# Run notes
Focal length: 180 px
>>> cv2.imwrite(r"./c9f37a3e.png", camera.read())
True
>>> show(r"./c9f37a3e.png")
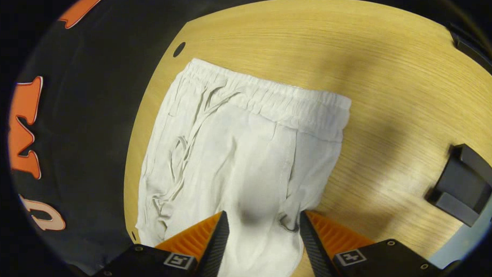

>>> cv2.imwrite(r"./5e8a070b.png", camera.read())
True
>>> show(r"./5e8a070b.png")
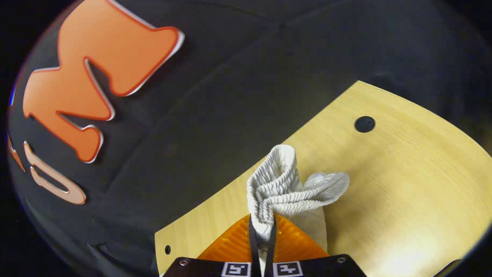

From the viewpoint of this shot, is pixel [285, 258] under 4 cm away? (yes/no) no
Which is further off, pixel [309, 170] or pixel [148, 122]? pixel [309, 170]
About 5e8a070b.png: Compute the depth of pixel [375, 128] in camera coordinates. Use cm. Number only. 33.0
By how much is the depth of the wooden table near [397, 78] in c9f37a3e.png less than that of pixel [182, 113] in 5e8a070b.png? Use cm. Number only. 23.8
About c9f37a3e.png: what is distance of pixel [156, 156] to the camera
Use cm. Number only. 31.6
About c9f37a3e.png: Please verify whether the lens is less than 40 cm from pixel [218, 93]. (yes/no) yes
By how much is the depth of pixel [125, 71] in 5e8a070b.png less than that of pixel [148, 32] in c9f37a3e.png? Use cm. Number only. 14.2
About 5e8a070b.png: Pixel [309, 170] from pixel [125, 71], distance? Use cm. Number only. 46.7
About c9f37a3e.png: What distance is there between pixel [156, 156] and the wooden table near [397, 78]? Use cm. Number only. 39.6
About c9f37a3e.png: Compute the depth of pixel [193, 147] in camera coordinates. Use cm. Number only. 23.3
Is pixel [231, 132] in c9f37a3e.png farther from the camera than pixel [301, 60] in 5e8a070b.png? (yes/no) no
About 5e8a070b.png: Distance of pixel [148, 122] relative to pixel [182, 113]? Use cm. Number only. 8.0
